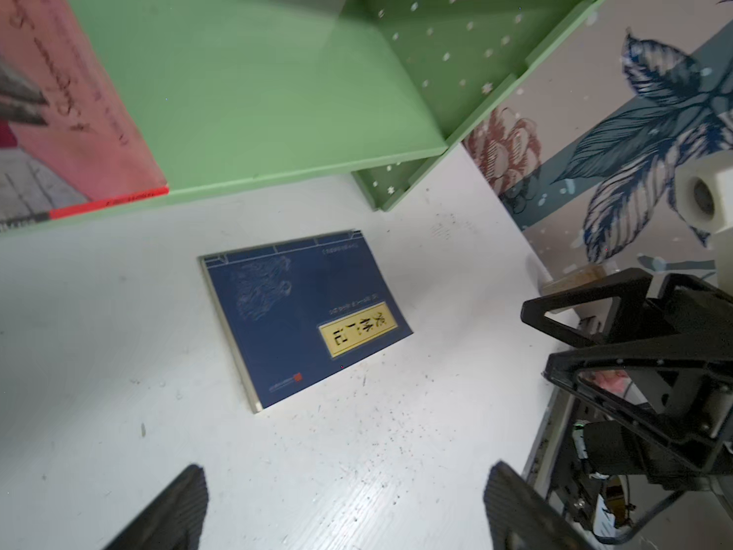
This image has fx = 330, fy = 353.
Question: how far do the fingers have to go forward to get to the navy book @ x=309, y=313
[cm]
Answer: approximately 21.1cm

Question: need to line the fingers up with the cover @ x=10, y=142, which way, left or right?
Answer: left

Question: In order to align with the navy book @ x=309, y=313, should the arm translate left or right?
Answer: left

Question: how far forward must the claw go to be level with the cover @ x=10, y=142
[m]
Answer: approximately 0.077m

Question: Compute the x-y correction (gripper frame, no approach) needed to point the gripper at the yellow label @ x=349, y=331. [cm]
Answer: right: 0.4cm and down: 9.6cm

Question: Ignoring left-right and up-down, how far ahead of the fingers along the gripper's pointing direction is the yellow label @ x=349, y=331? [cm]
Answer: approximately 21.5cm

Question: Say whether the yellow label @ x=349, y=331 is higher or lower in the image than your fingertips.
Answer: higher

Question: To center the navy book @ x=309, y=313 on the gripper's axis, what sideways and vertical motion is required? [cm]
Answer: left: 3.4cm and down: 7.4cm

